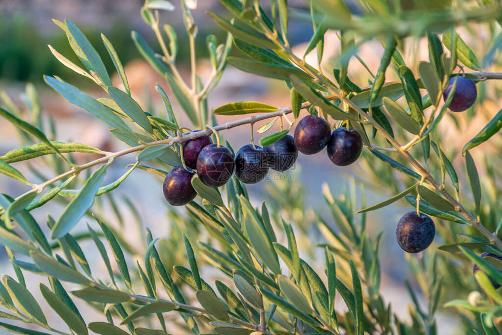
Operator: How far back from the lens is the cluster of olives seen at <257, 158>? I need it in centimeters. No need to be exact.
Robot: roughly 32 cm
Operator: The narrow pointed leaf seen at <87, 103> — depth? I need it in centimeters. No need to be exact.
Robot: roughly 29 cm
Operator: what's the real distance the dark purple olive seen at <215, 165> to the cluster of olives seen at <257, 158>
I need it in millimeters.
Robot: roughly 25 mm
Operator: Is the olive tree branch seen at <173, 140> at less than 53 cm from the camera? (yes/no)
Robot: yes
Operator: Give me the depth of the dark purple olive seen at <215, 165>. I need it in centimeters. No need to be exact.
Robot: roughly 30 cm
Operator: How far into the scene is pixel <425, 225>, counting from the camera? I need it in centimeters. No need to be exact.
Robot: roughly 31 cm
